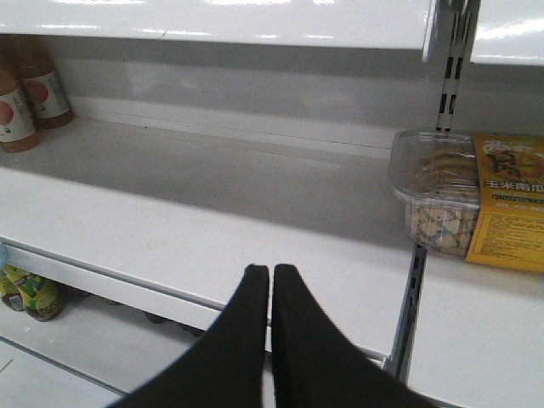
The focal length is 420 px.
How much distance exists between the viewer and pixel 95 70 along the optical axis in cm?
80.6

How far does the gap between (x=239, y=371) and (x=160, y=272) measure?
1.430 ft

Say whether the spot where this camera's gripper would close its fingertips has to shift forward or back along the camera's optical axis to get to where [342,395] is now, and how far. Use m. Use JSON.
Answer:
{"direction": "back", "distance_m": 0.060}

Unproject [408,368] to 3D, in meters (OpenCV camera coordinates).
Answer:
(0.114, 0.149, 0.357)

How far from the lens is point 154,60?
0.73m

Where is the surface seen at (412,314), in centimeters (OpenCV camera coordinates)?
(13.6, 12.0, 41.2)

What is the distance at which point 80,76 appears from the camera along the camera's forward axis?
2.727 feet

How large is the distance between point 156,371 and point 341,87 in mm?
559

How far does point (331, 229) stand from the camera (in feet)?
1.71

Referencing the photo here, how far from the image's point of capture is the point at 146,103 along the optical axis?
799 millimetres

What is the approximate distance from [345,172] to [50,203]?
0.44 m

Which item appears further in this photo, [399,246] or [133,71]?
[133,71]

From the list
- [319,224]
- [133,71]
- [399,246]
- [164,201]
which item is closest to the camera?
[399,246]

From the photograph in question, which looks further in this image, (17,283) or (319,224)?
(17,283)

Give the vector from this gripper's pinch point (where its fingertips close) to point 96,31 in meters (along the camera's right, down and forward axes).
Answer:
(-0.120, -0.139, 0.167)

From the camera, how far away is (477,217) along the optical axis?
15.84 inches

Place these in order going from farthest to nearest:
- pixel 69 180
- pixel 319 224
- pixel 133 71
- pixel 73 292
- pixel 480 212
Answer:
pixel 73 292, pixel 133 71, pixel 69 180, pixel 319 224, pixel 480 212

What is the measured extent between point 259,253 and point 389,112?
11.27 inches

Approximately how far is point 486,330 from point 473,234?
9.2 centimetres

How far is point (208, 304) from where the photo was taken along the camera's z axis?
0.45m

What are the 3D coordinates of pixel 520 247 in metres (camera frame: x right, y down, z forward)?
(0.238, 0.054, 0.407)

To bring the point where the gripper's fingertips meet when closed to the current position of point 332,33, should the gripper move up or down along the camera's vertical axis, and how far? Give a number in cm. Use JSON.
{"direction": "up", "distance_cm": 11.4}

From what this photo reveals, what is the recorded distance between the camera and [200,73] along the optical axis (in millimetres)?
708

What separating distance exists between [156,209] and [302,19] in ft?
1.38

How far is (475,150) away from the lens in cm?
46.6

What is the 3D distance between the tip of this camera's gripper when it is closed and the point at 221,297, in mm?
337

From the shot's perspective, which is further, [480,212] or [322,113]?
[322,113]
